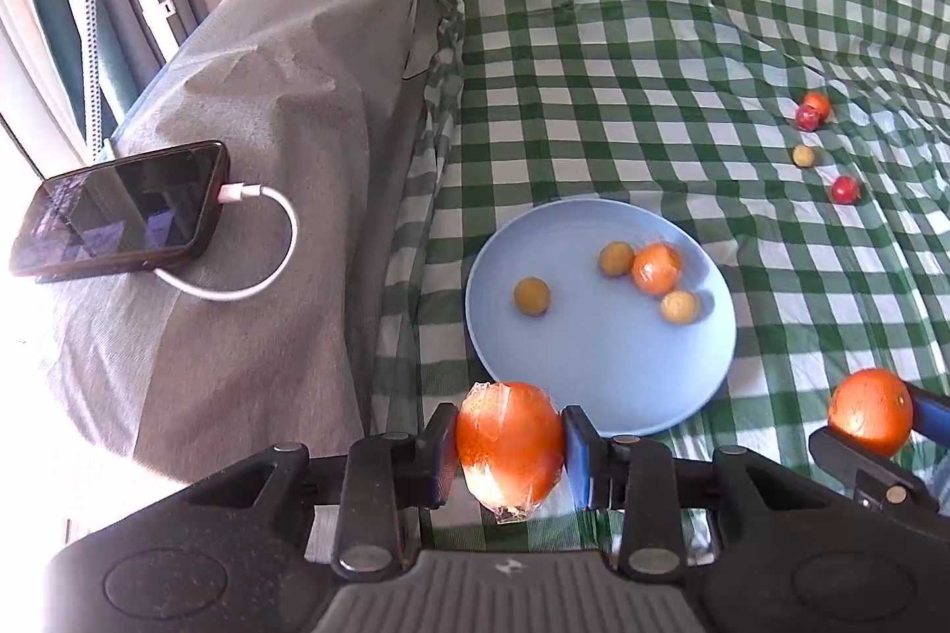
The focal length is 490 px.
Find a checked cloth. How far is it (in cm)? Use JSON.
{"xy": [642, 20], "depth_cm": 53.3}
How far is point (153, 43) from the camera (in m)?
0.570
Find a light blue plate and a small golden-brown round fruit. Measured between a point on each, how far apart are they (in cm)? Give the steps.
Light blue plate: at (601, 350), depth ~ 34.7 cm
Small golden-brown round fruit: at (616, 257), depth ~ 37.0 cm
Gap in the image plane ~ 7.0 cm
Depth gap = 37.0 - 34.7 = 2.3 cm
Distance = sqrt(gap in the image plane**2 + depth gap**2) = sqrt(7.0**2 + 2.3**2) = 7.4 cm
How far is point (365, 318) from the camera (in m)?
0.326
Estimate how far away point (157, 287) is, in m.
0.195
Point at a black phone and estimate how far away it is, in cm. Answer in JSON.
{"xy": [148, 209], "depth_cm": 19.9}
